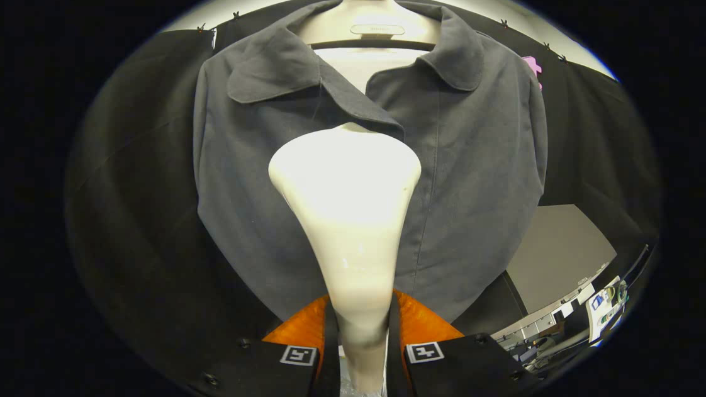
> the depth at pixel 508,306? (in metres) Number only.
0.231
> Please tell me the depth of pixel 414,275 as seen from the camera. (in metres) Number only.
0.228
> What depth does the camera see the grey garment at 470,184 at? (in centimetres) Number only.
17.9
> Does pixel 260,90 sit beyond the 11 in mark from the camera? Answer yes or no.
no
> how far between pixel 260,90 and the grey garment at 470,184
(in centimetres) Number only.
21.6
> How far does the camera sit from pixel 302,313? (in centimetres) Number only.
9.8
